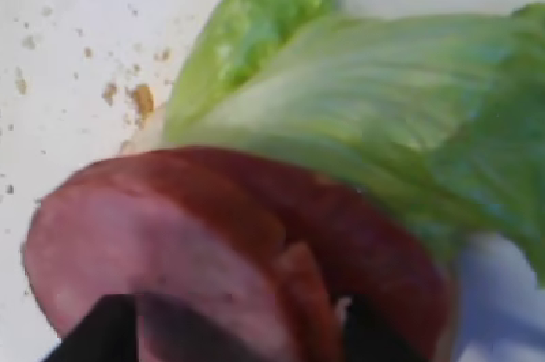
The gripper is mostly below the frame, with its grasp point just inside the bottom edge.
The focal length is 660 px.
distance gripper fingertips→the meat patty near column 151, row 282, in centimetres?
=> approximately 2.1 cm
